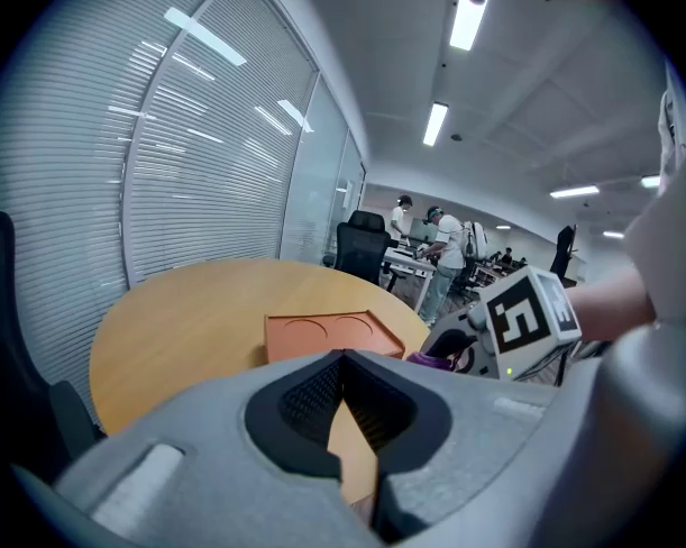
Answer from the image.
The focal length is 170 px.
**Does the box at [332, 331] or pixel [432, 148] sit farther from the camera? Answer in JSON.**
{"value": "pixel [432, 148]"}

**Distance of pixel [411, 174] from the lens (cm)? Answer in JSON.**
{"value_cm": 360.6}

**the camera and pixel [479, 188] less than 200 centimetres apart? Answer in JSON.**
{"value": false}

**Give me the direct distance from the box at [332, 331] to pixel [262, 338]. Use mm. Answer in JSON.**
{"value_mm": 169}

